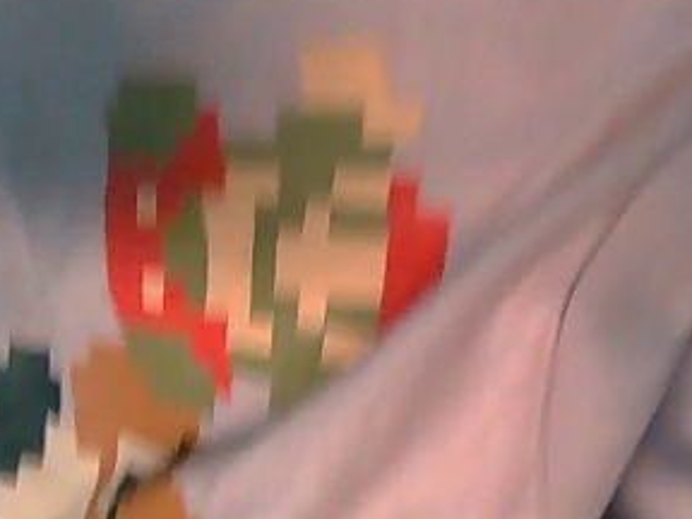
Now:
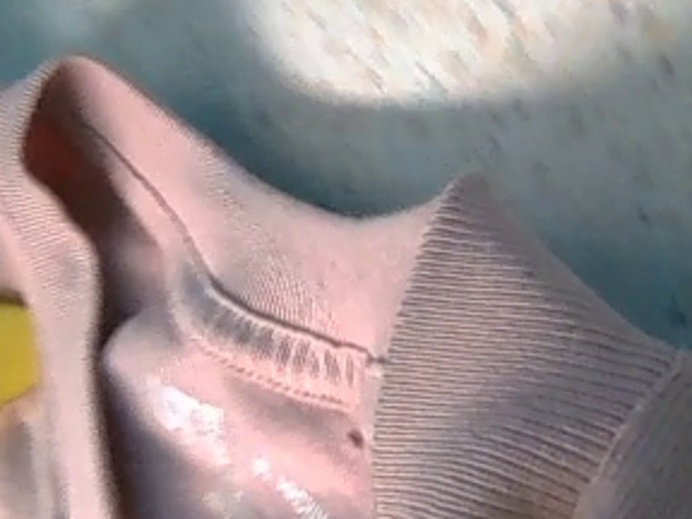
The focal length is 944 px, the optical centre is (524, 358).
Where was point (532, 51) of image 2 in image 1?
out of view
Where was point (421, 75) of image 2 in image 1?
out of view
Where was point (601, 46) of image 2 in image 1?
out of view
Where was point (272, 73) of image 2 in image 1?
out of view
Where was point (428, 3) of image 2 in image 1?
out of view
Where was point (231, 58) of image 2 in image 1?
out of view
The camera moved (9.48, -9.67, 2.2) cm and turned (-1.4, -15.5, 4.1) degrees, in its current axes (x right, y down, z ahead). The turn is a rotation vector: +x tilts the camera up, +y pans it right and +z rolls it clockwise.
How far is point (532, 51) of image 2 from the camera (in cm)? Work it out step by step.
In image 1: out of view, so can't triangulate
Estimated depth ≈ 13.7 cm
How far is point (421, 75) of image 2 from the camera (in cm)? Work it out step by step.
In image 1: out of view, so can't triangulate
Estimated depth ≈ 15.4 cm
